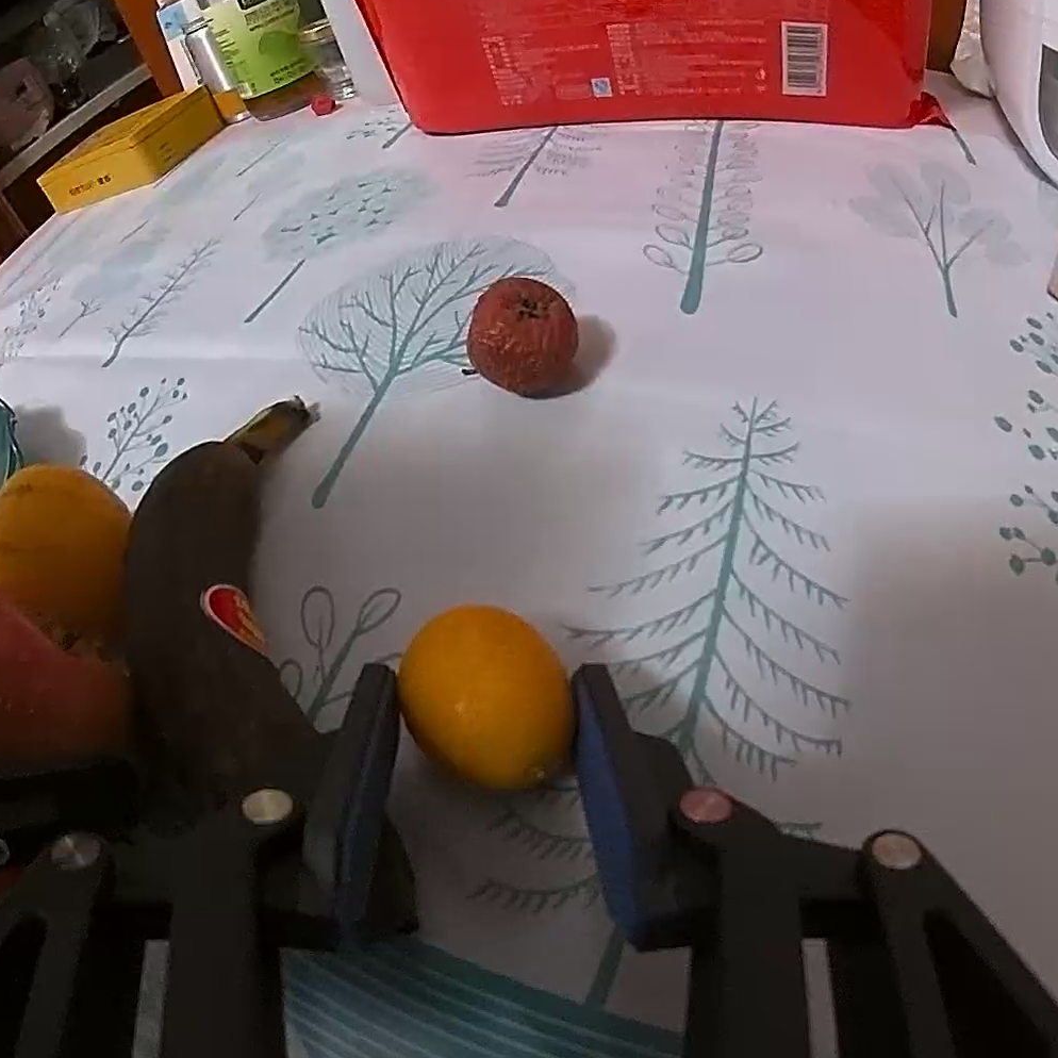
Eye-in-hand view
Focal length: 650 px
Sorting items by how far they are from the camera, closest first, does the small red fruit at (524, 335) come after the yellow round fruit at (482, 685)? yes
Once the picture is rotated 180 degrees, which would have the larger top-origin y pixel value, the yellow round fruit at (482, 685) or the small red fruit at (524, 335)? the small red fruit
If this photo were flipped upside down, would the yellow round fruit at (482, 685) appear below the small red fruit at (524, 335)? no
